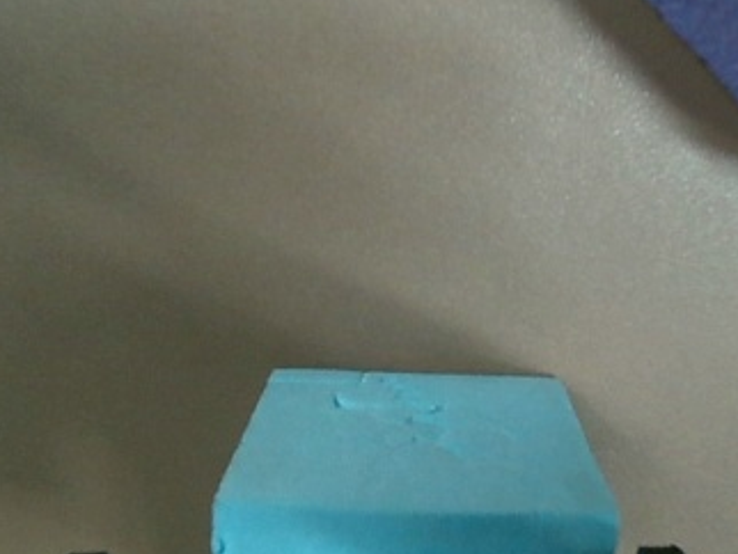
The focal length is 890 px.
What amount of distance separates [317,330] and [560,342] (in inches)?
2.00

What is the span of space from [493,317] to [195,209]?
65mm

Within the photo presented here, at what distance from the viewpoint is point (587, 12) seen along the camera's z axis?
0.554 feet

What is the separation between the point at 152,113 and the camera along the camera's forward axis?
0.178m

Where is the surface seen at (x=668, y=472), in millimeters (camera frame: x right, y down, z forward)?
(65, 43, 191)

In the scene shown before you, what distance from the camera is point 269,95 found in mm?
176

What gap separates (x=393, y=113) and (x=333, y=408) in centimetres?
5.9

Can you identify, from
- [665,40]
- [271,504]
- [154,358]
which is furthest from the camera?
[154,358]

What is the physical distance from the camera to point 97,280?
0.186 m

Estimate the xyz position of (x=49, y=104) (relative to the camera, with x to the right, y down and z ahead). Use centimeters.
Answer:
(-6.3, -3.4, 17.8)

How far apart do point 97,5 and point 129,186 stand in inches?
1.40

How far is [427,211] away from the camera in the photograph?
0.180 m

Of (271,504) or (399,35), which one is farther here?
(399,35)

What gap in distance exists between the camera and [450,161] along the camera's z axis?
0.177 metres

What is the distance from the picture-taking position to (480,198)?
0.586 feet

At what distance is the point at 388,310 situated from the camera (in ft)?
0.607

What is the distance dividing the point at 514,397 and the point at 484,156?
0.159 feet

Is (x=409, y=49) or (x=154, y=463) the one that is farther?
(x=154, y=463)

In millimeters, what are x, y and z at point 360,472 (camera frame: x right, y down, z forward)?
(-1, 31, 144)

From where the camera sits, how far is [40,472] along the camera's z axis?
0.647ft

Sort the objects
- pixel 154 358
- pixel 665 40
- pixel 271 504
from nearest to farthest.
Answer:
pixel 271 504 → pixel 665 40 → pixel 154 358

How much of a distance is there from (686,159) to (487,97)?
0.043 meters

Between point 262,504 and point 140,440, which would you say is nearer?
point 262,504
